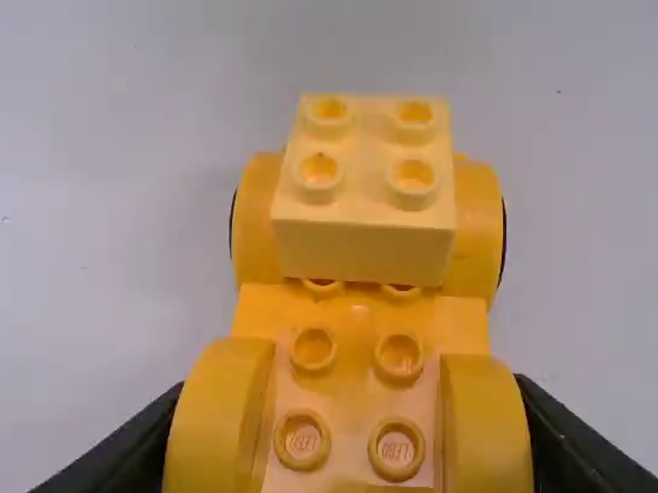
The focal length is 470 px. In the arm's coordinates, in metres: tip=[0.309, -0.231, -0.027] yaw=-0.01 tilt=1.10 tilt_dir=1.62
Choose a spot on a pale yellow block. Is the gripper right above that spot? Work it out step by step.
Pale yellow block: at (366, 249)
Where the gripper would land: (350, 403)
Gap right in the picture ≈ 0.006 m
Gap up in the picture ≈ 0.019 m
Picture right, in the arm's axes = (cos(yaw), sin(yaw)) = (cos(-0.01), sin(-0.01)) = (1.000, -0.010)
Picture up, in the arm's axes = (-sin(yaw), cos(yaw)) = (0.010, 1.000)
Move = gap right × picture right + gap up × picture up = 0.006 × (1.000, -0.010) + 0.019 × (0.010, 1.000) = (0.006, 0.019) m
Target = tip + move = (0.309, -0.231) + (0.006, 0.019) = (0.315, -0.212) m
Length of the move = √(0.006² + 0.019²) = 0.01992 m
Lined up (within 0.02 m)? 0.01992 < 0.02, so yes
